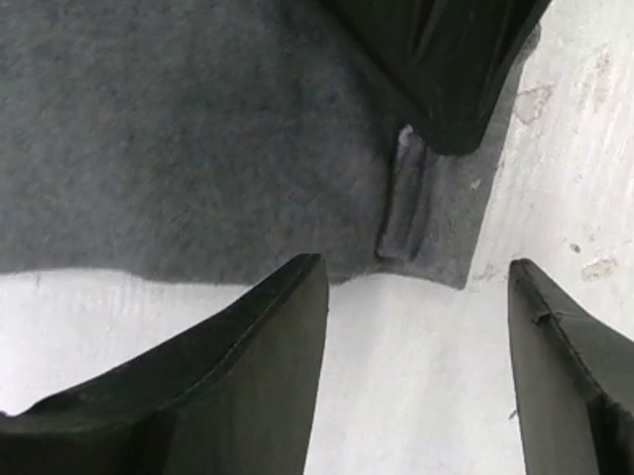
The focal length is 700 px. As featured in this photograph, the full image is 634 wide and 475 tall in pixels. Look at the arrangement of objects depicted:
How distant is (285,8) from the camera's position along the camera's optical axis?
17.7 centimetres

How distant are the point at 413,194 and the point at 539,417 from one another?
11.1 cm

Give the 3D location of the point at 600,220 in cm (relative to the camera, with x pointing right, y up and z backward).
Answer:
(8.8, 0.5, -20.7)

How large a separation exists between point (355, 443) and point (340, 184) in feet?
0.28

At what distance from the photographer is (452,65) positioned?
147 millimetres

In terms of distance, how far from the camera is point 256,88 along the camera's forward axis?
0.18 m

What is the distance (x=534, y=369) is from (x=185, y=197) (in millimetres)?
122

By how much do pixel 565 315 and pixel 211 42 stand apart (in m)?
0.12

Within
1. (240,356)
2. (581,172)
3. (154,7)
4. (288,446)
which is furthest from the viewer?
(581,172)

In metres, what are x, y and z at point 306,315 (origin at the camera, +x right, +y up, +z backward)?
(-0.001, -0.014, -0.126)

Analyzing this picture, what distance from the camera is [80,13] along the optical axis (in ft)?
0.58

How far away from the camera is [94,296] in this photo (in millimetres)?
207

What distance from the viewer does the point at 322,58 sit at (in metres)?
0.18

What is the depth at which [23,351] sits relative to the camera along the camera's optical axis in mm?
211

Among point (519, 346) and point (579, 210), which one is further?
point (579, 210)

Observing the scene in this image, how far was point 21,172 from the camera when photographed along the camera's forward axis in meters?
0.19

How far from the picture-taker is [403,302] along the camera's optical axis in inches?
8.36

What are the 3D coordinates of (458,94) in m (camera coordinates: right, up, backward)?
(0.032, 0.032, -0.154)

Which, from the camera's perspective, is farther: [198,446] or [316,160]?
[316,160]

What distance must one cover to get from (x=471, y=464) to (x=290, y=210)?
10.8 centimetres

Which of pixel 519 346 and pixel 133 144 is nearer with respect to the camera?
pixel 519 346

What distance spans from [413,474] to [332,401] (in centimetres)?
4.0

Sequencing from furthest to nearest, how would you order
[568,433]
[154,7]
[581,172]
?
[581,172] > [154,7] > [568,433]
